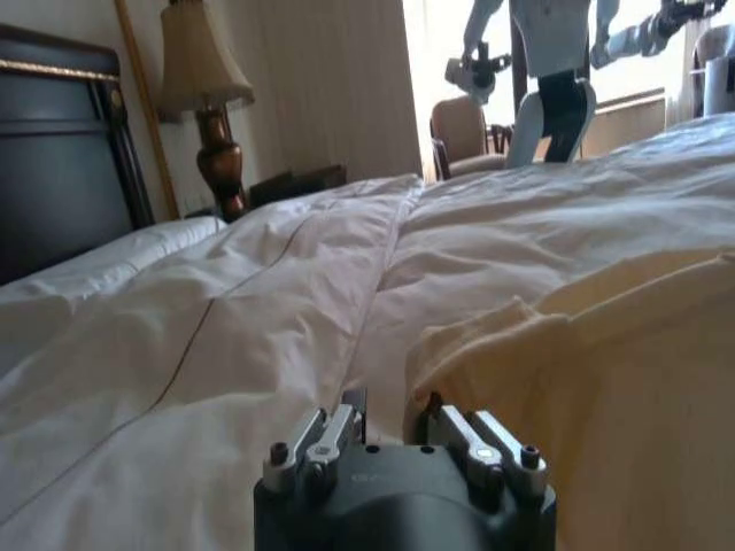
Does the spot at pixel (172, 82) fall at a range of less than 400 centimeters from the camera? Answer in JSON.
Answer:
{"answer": true}
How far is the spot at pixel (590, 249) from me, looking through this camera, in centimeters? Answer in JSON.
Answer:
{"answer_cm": 50}
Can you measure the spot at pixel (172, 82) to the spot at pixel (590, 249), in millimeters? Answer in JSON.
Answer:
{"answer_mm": 1733}
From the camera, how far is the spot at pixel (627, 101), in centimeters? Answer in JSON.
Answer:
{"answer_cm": 370}
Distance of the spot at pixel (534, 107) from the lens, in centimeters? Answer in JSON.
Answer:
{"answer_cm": 144}
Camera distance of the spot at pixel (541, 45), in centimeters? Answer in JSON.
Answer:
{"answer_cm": 138}
